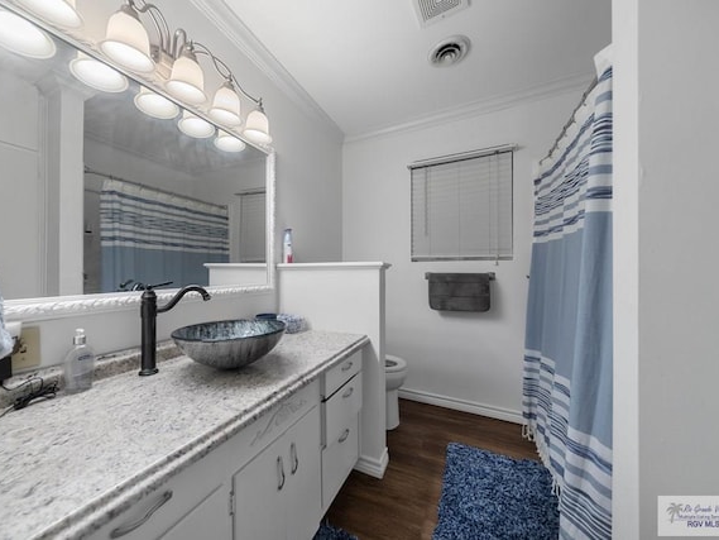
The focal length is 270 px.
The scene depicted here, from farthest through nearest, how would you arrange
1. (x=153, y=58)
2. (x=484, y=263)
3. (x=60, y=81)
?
(x=484, y=263)
(x=153, y=58)
(x=60, y=81)

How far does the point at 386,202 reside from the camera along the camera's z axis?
2339 millimetres

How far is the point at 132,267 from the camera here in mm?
943

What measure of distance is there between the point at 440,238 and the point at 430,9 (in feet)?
4.38

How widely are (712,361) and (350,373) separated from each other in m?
1.04

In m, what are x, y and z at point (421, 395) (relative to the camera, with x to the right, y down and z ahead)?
(0.49, 1.00, 2.21)

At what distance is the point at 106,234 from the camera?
2.87 ft

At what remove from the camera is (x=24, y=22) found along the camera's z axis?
70 cm

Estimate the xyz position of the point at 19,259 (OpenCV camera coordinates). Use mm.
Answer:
(-923, -28, 699)

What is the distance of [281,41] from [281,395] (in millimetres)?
1730

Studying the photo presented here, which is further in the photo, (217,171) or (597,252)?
(217,171)

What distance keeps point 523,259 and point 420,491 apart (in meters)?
1.54

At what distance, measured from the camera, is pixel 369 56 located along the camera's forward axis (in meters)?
1.57

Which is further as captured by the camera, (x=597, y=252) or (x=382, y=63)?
(x=382, y=63)

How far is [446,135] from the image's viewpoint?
84.2 inches

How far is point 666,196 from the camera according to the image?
0.64 m

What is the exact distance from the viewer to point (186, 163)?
115 centimetres

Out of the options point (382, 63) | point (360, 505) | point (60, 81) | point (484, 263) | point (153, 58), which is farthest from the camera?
point (484, 263)

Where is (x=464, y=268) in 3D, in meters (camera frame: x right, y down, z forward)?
(0.78, -0.01, 2.10)

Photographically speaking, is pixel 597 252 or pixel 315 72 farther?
pixel 315 72

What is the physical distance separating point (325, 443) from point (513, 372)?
4.95 feet

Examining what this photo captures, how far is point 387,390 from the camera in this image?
1.78 meters

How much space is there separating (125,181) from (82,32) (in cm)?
44
